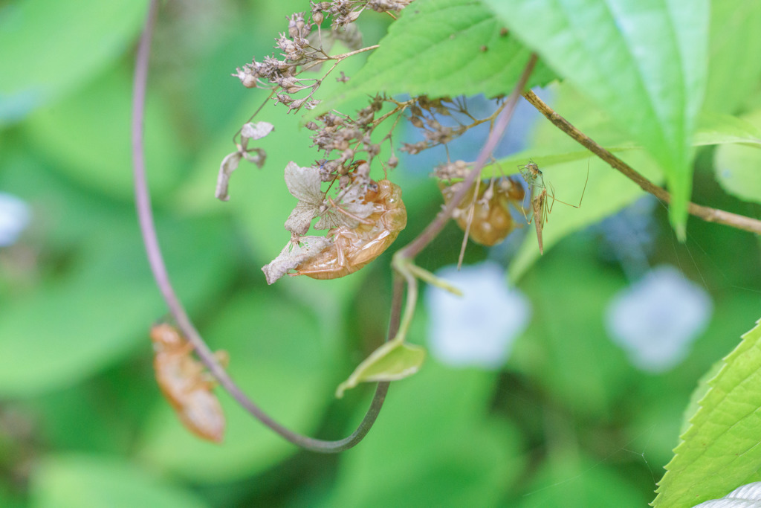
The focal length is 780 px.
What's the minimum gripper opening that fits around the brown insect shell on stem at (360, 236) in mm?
13 mm
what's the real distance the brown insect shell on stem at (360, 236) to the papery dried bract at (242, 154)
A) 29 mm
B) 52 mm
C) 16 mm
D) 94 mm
A
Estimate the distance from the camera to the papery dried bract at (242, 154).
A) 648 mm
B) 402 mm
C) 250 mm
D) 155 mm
D
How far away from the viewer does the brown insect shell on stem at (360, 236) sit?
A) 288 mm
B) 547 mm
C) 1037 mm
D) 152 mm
D
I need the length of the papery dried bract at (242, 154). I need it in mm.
18 mm
